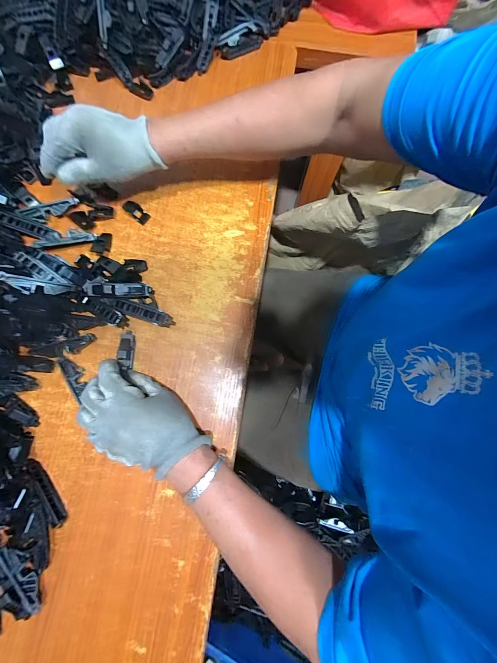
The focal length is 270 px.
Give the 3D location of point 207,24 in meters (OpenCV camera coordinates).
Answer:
(-0.065, -0.488, 0.425)

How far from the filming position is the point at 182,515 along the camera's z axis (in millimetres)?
323

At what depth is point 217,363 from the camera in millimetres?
356

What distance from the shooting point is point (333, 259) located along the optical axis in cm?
54.6

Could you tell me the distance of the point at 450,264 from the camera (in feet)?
0.787

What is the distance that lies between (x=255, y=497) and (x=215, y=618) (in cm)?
54.9

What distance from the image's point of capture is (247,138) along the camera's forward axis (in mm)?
312

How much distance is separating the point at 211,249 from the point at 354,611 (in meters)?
0.409

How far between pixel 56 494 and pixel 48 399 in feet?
0.375

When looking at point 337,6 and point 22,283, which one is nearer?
point 22,283

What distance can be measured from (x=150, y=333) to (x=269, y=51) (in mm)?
515

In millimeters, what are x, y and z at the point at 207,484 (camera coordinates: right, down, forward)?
(-44, 162, 283)

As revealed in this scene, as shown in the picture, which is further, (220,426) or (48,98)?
(48,98)

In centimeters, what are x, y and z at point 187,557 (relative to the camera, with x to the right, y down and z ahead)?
(-7.2, 26.7, 31.6)

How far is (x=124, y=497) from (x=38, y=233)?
14.51 inches

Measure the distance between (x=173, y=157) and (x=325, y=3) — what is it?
0.426 m

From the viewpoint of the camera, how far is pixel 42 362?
1.124 ft

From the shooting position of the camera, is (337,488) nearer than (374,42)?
Yes

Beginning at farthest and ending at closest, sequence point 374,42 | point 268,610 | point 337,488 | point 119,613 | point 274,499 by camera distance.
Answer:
point 274,499 → point 374,42 → point 337,488 → point 119,613 → point 268,610

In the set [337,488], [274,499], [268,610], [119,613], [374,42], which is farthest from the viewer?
[274,499]

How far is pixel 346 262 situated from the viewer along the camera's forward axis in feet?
1.784

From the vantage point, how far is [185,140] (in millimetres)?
309

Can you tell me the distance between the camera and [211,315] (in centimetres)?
36.8
